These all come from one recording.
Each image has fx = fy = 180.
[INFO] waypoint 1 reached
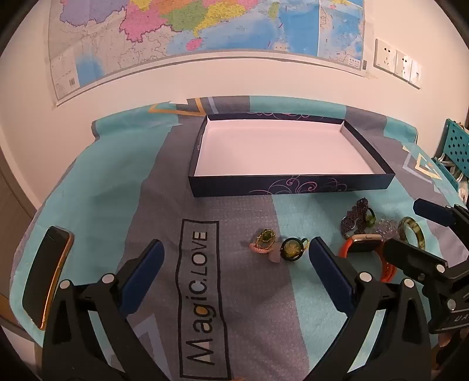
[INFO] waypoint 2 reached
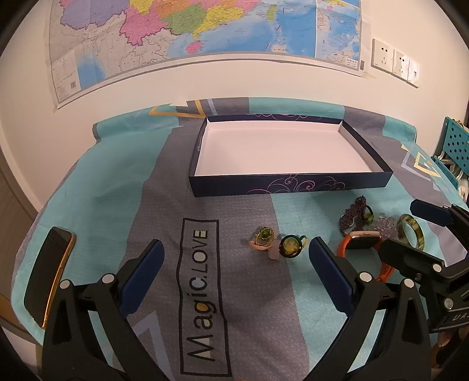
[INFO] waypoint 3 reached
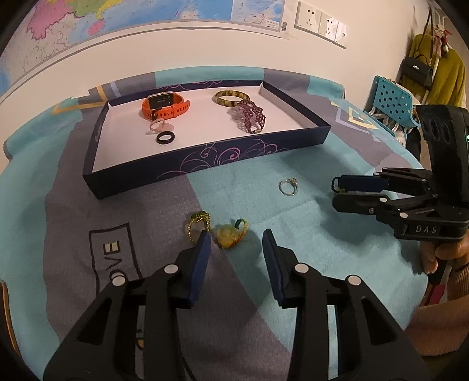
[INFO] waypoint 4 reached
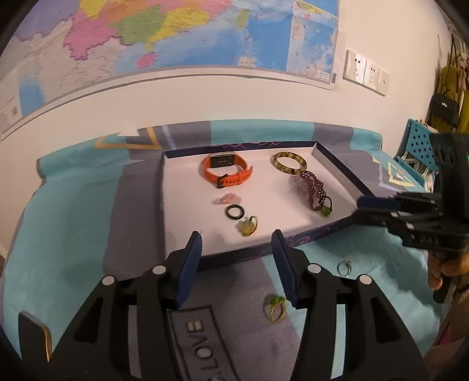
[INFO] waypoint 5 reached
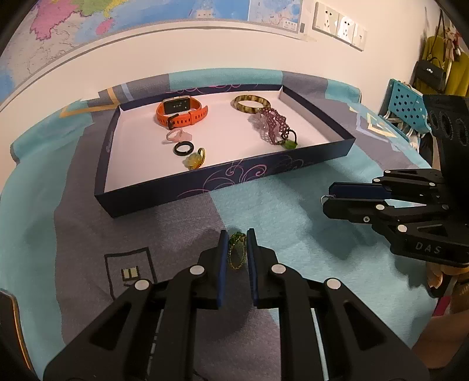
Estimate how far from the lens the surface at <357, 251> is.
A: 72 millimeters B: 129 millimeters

B

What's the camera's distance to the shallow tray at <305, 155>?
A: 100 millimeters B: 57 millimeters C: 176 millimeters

C

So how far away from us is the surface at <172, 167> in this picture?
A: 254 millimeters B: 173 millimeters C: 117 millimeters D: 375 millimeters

B

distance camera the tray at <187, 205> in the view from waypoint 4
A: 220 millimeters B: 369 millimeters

A

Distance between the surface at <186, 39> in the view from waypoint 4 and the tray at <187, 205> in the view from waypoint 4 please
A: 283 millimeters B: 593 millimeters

A

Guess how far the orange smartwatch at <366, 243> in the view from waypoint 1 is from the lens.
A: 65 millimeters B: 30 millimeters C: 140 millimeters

C

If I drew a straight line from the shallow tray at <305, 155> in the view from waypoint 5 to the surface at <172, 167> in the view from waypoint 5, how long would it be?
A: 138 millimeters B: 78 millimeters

A

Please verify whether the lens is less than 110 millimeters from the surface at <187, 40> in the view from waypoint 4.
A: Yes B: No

B

